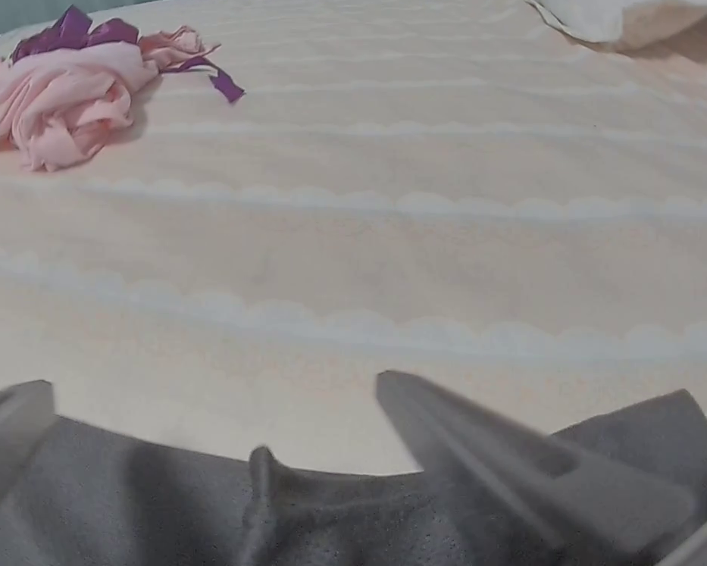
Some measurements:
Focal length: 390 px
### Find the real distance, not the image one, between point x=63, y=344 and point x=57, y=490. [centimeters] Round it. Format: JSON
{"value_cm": 6}

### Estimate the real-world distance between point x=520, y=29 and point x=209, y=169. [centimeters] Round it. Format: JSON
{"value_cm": 41}

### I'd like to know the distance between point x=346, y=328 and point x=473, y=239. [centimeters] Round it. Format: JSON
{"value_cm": 7}

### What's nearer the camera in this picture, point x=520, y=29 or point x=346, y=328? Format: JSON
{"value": "point x=346, y=328"}

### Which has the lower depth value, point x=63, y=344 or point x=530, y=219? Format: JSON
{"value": "point x=63, y=344"}

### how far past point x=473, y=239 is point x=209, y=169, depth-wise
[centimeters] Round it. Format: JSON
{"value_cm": 4}

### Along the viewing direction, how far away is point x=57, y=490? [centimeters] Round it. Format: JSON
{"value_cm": 9}

